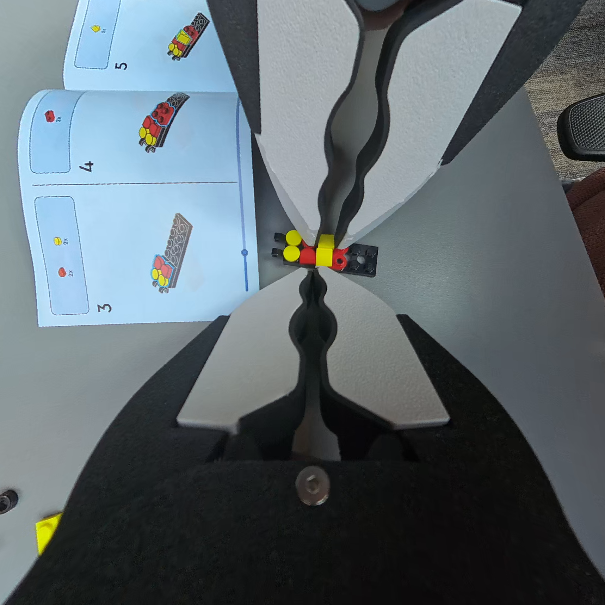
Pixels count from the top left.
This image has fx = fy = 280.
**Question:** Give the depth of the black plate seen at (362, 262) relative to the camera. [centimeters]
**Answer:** approximately 14.8 centimeters

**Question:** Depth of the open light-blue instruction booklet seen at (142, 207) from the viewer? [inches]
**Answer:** approximately 5.3 inches

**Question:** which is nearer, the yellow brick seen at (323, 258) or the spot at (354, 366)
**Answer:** the spot at (354, 366)

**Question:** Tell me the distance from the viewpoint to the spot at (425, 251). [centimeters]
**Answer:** approximately 15.0 centimeters

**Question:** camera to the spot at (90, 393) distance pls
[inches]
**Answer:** approximately 5.5 inches

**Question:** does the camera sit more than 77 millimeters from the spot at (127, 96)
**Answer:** yes

